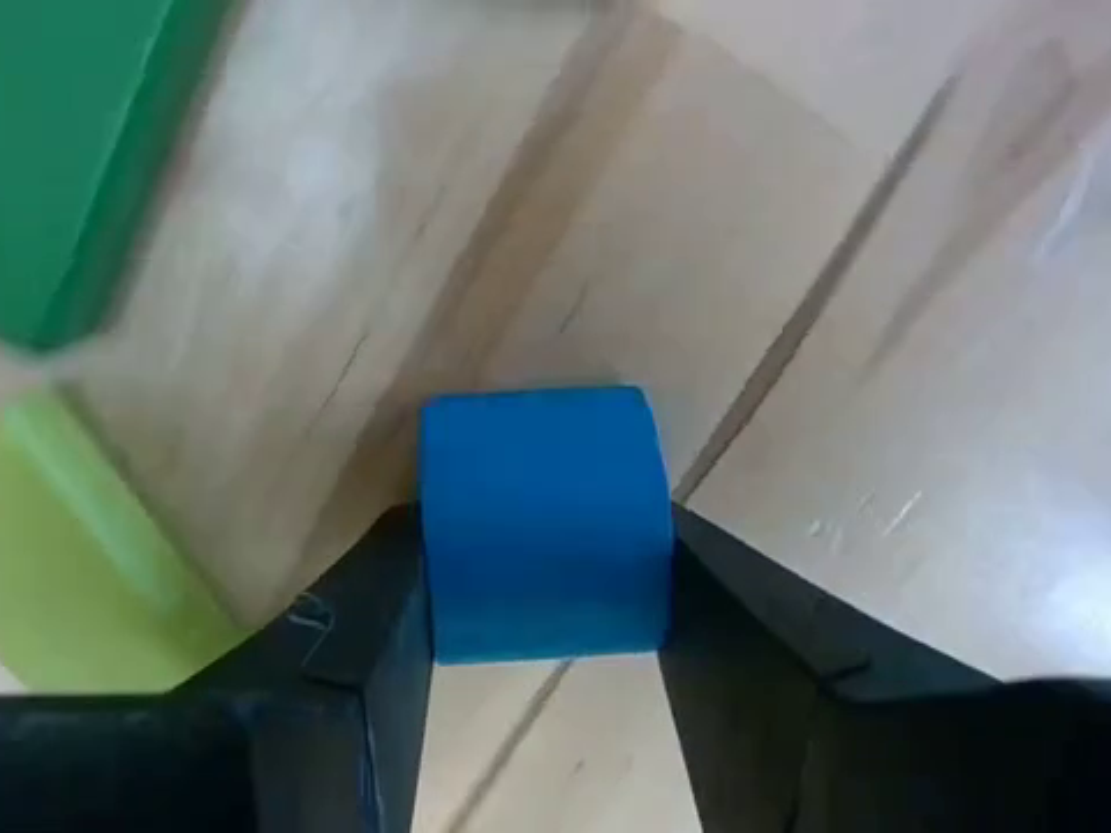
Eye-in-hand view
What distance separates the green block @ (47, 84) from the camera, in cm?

8.1 centimetres from the camera.

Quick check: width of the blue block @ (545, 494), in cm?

Roughly 3.0 centimetres.

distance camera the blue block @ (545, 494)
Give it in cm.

Looks like 9.2 centimetres.

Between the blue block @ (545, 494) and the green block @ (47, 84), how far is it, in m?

They're about 0.072 metres apart.

